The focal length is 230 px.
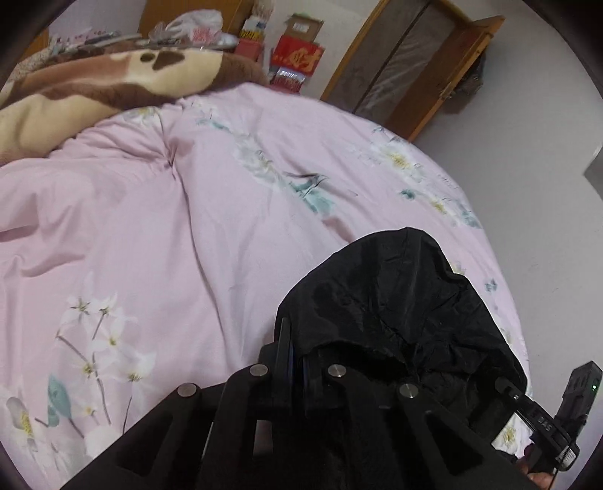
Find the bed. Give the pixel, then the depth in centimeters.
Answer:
(189, 226), 23.2 centimeters

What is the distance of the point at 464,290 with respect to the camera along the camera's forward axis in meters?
0.21

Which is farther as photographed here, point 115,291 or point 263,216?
point 263,216

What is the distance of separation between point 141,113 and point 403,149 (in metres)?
0.74

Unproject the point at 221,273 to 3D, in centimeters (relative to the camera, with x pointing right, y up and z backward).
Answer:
(-7.2, -0.9, -20.4)

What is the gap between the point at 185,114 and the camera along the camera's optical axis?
28.8cm

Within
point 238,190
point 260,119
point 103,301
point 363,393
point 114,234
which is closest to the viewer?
point 363,393

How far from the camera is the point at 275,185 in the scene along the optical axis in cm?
27.7

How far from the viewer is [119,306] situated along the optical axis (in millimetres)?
157

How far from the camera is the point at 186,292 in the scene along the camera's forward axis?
19.9 centimetres

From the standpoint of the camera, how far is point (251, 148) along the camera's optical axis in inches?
11.81

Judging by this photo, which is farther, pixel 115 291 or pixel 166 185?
pixel 166 185

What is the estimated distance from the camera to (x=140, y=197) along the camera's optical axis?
0.22m

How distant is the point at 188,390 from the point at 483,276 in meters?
0.56

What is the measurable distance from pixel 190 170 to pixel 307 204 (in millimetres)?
160

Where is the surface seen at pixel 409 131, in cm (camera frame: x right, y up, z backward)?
(90.0, 108.4, -154.0)

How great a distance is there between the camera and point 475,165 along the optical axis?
1.22m

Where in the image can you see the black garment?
(396, 302)

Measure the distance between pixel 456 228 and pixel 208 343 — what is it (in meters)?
0.58
